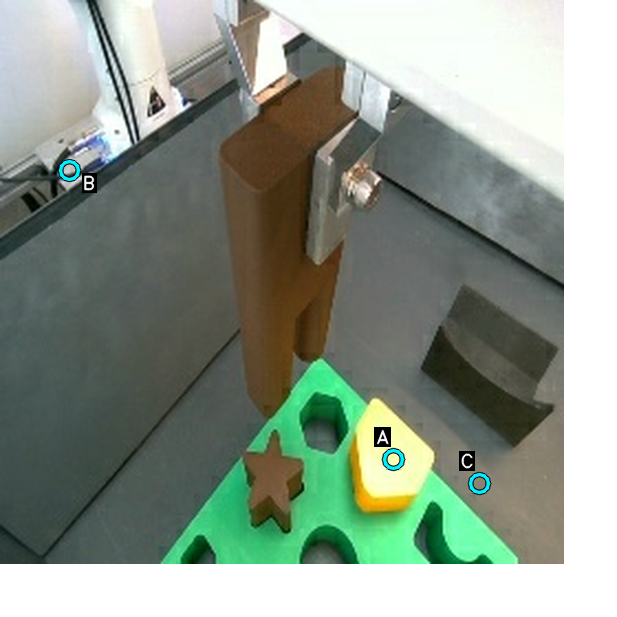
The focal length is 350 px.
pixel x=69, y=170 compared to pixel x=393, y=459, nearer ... Pixel x=393, y=459.
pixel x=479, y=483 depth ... 378 millimeters.
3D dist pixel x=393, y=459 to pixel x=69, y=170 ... 666 millimeters.
